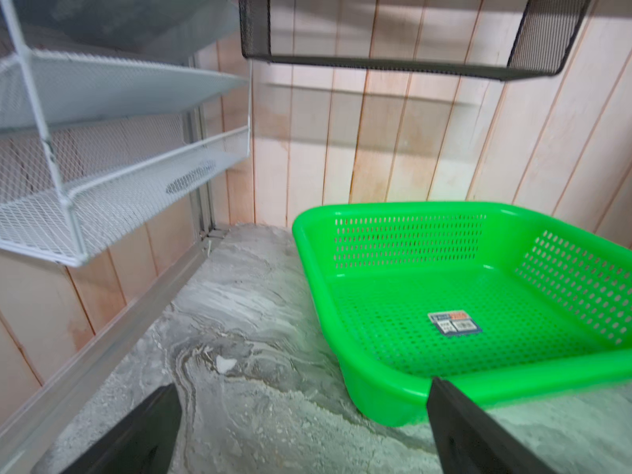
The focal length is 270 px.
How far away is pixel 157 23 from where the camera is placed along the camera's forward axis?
27.8cm

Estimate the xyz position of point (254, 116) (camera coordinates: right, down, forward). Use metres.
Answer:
(-0.107, -0.193, 0.456)

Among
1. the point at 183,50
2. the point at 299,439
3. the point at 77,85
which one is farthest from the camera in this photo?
the point at 183,50

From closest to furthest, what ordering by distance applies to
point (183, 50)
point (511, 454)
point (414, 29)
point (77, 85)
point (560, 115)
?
point (511, 454) → point (77, 85) → point (183, 50) → point (414, 29) → point (560, 115)

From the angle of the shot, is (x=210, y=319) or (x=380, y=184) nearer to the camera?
(x=210, y=319)

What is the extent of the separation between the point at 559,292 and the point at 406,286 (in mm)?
188

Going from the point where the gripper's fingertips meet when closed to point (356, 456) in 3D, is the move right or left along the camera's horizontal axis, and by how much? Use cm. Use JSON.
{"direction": "right", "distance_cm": 3.5}

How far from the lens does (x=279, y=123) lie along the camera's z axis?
0.458 m

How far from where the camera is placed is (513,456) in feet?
0.202

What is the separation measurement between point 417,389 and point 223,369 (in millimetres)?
183

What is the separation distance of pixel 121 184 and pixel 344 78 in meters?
0.354

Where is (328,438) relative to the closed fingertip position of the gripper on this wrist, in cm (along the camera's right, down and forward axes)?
(1.4, 9.8, 11.5)

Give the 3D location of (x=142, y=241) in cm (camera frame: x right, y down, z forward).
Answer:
(-26.0, 0.7, 38.6)

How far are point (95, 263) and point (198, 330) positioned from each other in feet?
0.507

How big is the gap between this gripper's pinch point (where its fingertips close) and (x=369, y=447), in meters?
0.158

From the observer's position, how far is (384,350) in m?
0.283

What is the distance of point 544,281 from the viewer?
372mm

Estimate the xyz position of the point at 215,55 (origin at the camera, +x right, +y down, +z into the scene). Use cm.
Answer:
(-16.2, -27.3, 42.5)

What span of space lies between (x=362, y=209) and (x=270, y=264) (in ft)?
0.516

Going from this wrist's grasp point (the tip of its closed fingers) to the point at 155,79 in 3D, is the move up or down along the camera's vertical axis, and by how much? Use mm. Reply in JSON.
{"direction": "up", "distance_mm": 178}

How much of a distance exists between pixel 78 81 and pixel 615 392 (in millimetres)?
512

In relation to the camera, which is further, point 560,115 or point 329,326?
point 560,115

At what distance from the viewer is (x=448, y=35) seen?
387mm

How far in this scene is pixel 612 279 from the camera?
1.013 feet

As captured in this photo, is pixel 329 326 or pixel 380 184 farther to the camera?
pixel 380 184

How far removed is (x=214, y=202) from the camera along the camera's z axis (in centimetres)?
52.5

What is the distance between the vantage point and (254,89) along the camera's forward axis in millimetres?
441
